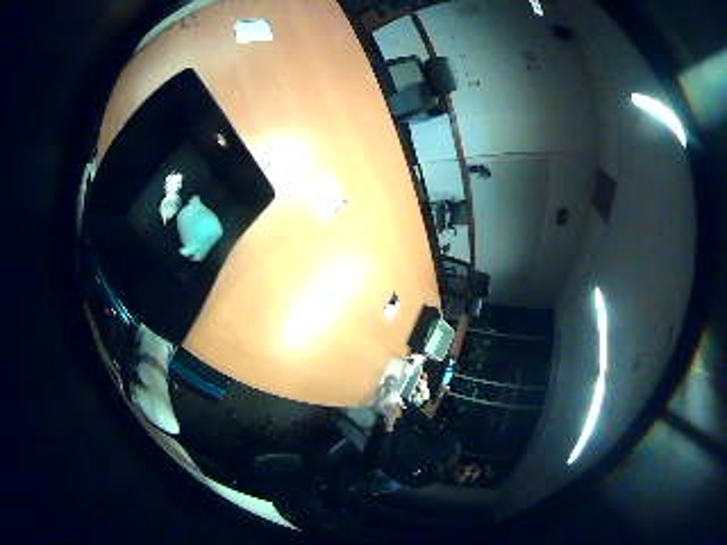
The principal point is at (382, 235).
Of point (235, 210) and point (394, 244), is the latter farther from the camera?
Yes.
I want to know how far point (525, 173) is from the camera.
6.5 ft.
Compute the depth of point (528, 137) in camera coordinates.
5.5 ft.
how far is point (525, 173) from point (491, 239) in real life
4.6 ft.
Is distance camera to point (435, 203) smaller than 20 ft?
Yes.
